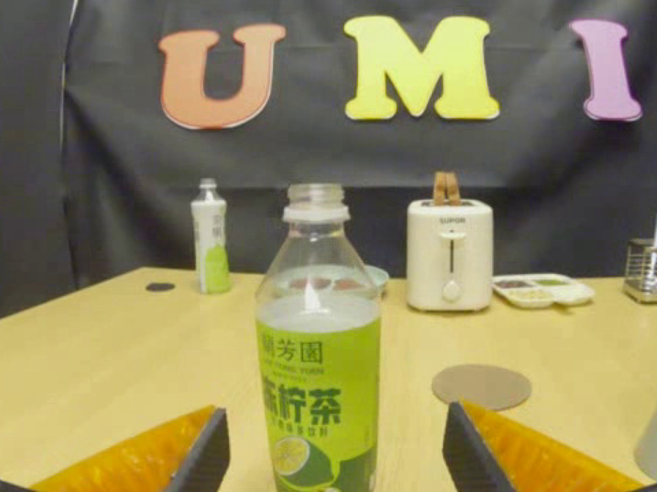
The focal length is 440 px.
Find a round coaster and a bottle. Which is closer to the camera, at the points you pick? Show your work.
Round coaster: pixel (493, 388), depth ≈ 35.0 cm
Bottle: pixel (316, 288), depth ≈ 17.9 cm
Compare the depths: 17.9 < 35.0
Closer to the camera: bottle
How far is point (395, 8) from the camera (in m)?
0.925
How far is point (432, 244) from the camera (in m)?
0.592
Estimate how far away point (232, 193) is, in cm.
95.1
